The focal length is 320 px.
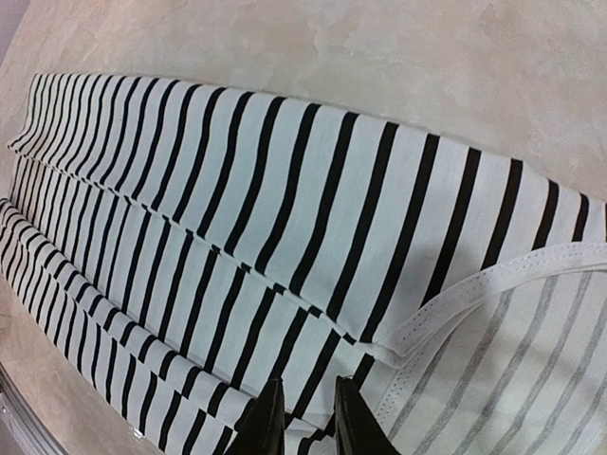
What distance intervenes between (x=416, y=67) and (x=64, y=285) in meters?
0.273

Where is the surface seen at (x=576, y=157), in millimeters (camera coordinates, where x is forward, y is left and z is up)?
(109, -123, 31)

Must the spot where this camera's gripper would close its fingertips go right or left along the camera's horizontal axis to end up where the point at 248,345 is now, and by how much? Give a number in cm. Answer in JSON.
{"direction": "left", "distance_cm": 3.0}

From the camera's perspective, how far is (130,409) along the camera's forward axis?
173 mm

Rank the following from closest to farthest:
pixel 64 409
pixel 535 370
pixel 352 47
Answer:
pixel 535 370 < pixel 352 47 < pixel 64 409

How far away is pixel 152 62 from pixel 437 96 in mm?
189

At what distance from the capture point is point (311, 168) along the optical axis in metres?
0.148

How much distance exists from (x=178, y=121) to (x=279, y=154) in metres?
0.073

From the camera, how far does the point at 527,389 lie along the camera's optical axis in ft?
0.361

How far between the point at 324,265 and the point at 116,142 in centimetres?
17.0

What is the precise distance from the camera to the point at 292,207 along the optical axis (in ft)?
0.495

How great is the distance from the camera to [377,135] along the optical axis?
0.455ft

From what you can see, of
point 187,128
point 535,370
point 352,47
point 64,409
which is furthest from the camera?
point 64,409

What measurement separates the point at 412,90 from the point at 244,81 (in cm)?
9.0

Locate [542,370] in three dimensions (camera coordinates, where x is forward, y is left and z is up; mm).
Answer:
(109, -107, -65)

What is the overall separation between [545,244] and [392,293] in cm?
7.2

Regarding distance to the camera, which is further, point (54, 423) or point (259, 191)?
point (54, 423)

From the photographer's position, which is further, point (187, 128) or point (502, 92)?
point (187, 128)

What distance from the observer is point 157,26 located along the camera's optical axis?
0.195 m

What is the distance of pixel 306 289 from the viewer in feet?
0.481

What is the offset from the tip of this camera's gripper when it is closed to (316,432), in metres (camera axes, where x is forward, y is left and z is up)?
(0.047, -0.004, -0.051)

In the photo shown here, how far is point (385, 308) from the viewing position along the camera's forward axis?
135 mm

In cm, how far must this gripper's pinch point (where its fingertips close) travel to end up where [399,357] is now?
5.6

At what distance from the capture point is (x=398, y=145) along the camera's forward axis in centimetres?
13.6

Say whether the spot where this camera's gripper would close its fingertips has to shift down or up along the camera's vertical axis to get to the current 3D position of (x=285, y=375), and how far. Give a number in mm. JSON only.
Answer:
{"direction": "down", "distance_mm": 21}

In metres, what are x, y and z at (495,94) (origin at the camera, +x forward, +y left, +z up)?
(0.122, -0.087, 0.061)
